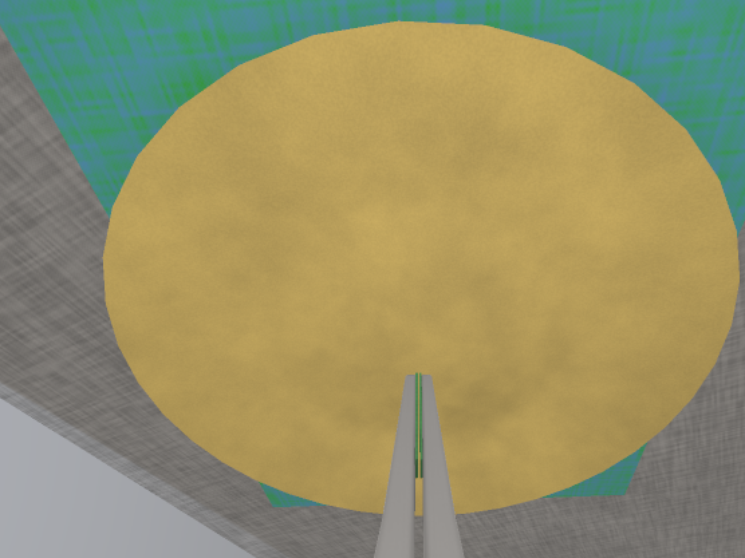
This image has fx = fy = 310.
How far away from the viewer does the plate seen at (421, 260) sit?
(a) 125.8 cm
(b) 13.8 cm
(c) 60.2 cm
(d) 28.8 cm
b
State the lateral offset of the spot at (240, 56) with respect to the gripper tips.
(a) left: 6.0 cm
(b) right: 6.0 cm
a
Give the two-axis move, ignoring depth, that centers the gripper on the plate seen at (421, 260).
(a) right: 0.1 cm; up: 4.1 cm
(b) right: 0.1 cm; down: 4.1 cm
a
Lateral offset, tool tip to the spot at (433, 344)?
right: 0.8 cm
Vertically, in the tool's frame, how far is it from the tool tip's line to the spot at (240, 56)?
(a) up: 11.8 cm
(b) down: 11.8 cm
a
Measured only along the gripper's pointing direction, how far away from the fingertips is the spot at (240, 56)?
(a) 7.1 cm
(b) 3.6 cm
b
